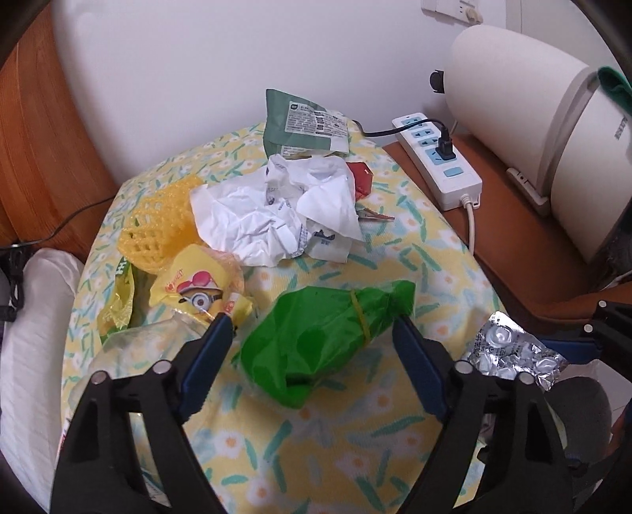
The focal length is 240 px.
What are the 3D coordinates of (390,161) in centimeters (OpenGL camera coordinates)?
(8.5, 10.2, -23.8)

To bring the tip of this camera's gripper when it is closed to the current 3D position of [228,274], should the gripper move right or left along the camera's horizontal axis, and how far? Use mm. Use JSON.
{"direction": "left", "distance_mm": 48}

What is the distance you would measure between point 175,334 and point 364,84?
18.23 inches

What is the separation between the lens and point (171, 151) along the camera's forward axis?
1.118 feet

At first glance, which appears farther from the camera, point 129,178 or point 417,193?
point 129,178

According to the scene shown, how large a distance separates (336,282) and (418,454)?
0.395 feet

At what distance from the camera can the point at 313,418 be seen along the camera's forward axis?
0.358 ft

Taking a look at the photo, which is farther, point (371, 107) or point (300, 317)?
point (371, 107)

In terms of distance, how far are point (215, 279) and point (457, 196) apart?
25.7 centimetres

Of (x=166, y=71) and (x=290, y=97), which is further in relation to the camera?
(x=166, y=71)

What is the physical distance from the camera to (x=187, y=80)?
265 millimetres

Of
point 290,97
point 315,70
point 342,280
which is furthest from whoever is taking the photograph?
point 315,70

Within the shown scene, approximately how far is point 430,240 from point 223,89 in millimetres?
364

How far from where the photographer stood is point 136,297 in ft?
0.55

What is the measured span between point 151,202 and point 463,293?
22.1 cm

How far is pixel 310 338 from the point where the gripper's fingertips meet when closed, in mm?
32

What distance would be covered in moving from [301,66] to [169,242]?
0.35 m

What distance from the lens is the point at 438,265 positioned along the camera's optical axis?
0.15 meters

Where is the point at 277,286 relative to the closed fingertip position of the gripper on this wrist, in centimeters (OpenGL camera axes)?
(-2.3, 1.5, -3.3)

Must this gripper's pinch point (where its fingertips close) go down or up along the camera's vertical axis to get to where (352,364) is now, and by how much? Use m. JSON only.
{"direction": "down", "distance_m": 0.025}

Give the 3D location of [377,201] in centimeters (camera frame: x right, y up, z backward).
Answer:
(5.7, 4.8, -20.1)

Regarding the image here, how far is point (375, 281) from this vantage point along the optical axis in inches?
6.15

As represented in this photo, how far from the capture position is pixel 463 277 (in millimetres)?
146

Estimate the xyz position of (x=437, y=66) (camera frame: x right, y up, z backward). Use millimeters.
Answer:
(260, 394, -335)

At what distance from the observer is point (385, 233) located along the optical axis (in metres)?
0.18

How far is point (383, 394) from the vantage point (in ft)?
0.37

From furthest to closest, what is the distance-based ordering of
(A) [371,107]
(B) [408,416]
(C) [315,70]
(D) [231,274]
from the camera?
(A) [371,107] > (C) [315,70] > (D) [231,274] > (B) [408,416]
